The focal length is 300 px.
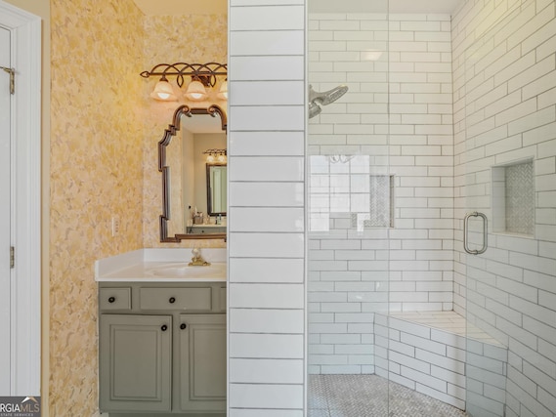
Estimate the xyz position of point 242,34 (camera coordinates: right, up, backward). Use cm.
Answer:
(-13, 65, -112)

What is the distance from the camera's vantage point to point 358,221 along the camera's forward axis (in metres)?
1.23

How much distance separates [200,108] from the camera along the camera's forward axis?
2.25 meters

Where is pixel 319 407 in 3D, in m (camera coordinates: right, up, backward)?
(0.16, -0.79, -1.17)

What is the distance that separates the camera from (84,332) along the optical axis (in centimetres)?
175

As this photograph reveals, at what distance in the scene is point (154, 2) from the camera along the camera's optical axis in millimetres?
2141

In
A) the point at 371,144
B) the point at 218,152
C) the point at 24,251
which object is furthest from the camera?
the point at 218,152

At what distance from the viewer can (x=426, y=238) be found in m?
2.30

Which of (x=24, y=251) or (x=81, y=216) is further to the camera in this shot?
(x=81, y=216)

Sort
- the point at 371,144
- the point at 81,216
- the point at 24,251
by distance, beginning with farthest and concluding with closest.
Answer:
the point at 81,216
the point at 24,251
the point at 371,144

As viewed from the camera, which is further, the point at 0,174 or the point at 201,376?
the point at 201,376

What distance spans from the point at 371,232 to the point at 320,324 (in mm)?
430

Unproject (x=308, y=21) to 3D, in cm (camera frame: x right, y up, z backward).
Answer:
(12, 71, -112)

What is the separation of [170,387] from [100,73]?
6.30 ft

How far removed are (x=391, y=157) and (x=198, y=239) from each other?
1618 mm

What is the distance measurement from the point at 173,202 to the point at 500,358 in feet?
7.64

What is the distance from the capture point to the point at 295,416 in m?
1.10

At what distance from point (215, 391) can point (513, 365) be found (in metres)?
1.68

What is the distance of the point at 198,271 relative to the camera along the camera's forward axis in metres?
2.01

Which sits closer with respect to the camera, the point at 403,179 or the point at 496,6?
the point at 496,6

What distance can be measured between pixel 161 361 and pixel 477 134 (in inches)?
95.9

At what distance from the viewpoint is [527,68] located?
150 cm

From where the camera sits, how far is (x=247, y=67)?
44.1 inches
